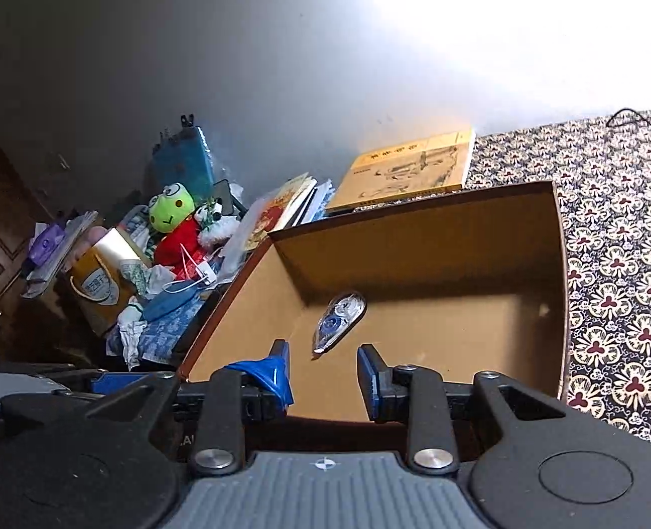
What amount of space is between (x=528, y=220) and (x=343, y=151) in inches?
20.35

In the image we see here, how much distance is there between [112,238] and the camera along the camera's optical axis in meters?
0.768

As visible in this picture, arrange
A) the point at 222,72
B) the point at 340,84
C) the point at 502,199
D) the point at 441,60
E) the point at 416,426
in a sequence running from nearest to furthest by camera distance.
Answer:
the point at 416,426
the point at 502,199
the point at 441,60
the point at 340,84
the point at 222,72

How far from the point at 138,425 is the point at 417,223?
0.314 metres

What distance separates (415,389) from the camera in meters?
0.085

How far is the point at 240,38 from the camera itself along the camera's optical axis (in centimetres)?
64.3

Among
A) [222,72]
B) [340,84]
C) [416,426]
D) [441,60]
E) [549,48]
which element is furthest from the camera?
[222,72]

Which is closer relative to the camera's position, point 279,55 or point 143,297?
point 279,55

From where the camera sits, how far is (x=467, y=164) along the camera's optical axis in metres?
0.526

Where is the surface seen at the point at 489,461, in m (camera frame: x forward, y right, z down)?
(0.053, 0.028, 0.034)

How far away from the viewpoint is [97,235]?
0.765 m

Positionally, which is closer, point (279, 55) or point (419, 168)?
point (419, 168)

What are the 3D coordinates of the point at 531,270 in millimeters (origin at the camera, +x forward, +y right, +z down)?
(319, 197, 7)

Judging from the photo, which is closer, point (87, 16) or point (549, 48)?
point (549, 48)

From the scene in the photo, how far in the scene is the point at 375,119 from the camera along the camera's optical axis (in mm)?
664

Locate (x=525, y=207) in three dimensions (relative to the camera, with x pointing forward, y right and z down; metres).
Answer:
(0.281, 0.168, -0.048)

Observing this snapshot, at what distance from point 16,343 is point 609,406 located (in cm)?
259.0

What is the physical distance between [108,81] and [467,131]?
0.986 metres

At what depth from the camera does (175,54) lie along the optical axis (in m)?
0.729

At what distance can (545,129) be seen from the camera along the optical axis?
0.502 metres

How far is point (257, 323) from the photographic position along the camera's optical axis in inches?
15.91

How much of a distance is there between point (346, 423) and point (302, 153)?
691 millimetres

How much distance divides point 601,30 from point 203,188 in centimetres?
88.5
